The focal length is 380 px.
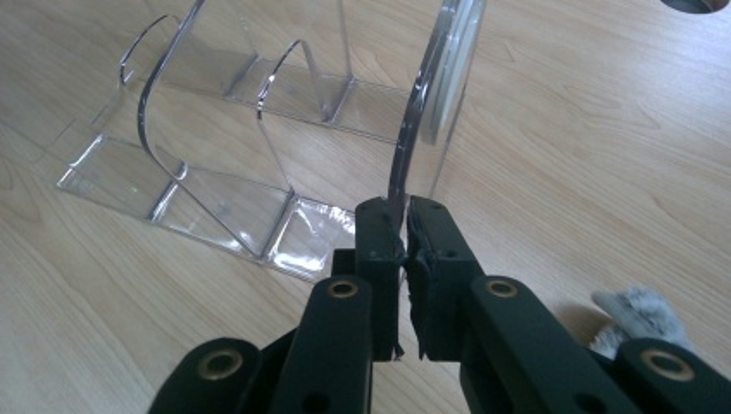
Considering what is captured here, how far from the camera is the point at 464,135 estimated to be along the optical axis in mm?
240

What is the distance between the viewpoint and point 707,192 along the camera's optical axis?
0.210 meters

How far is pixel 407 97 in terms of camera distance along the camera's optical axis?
0.257m

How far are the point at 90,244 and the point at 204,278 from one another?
8.1 centimetres

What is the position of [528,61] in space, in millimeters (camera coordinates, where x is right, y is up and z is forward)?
(115, 102, 262)

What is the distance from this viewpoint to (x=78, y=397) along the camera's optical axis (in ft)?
0.629

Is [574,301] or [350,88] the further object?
[350,88]

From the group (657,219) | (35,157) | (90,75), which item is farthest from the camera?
(90,75)

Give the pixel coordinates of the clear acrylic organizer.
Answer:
[214, 199]

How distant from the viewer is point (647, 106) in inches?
9.38

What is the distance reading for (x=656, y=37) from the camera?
0.262 metres

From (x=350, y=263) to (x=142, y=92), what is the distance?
0.267 metres

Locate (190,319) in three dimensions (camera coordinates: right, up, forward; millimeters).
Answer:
(-95, -62, 204)

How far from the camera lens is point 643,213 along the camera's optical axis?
0.208m

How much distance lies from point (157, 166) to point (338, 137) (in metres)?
0.123

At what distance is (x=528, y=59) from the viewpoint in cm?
26.2

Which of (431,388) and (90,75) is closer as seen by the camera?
(431,388)

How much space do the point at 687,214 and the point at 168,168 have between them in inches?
12.35
